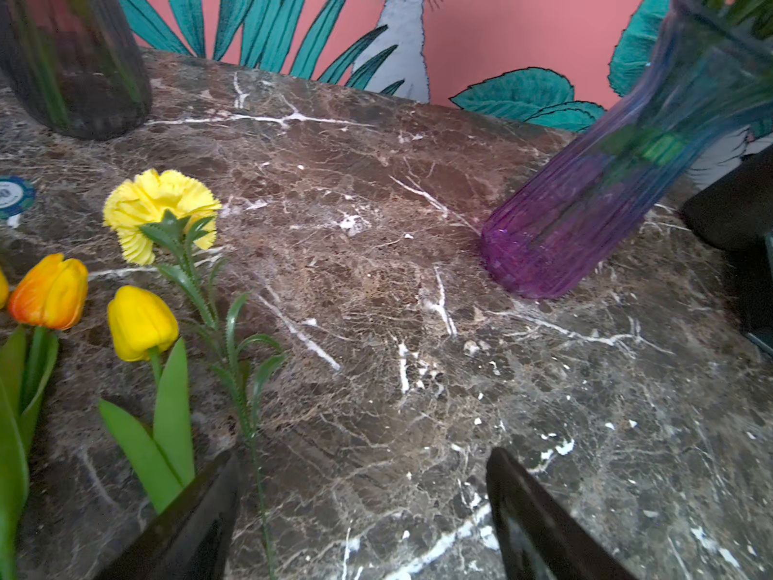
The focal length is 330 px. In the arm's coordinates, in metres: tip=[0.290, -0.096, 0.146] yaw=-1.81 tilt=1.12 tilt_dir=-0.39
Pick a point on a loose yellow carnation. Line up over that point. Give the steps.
Loose yellow carnation: at (161, 210)
Spot straight below the gripper: (300, 500)
Error right in the image ≈ -0.119 m
Error up in the image ≈ 0.157 m
Image right, in the arm's axes = (cos(yaw), sin(yaw)) = (cos(-1.81), sin(-1.81)) = (-0.237, -0.972)
Image up, in the arm's axes = (-sin(yaw), cos(yaw)) = (0.972, -0.237)
Move = error right * image right + error up * image up = -0.119 * (-0.237, -0.972) + 0.157 * (0.972, -0.237) = (0.181, 0.078) m
Goal = tip + move = (0.290, -0.096) + (0.181, 0.078) = (0.471, -0.018) m
Distance to move = sqrt(0.181^2 + 0.078^2) = 0.197 m
Lined up before the move (within 0.02 m)? 0.197 >= 0.02, so no
